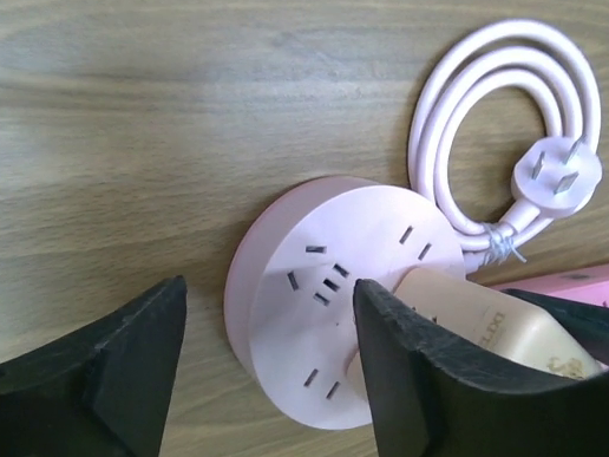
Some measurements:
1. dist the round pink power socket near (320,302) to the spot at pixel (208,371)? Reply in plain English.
The distance of the round pink power socket near (320,302) from the spot at pixel (208,371) is about 6 cm.
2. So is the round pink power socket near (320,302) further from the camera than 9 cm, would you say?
yes
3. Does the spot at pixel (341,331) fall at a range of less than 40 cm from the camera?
yes
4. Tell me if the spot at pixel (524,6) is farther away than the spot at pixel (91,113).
yes
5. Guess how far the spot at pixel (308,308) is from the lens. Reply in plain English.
The depth of the spot at pixel (308,308) is 17 cm.
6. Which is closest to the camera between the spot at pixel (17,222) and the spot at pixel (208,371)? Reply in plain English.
Between the spot at pixel (17,222) and the spot at pixel (208,371), the one closer to the camera is the spot at pixel (17,222).
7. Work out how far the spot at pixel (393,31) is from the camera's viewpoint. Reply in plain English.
The depth of the spot at pixel (393,31) is 19 cm.
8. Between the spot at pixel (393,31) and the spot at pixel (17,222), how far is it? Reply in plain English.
From the spot at pixel (17,222) to the spot at pixel (393,31) it is 16 cm.
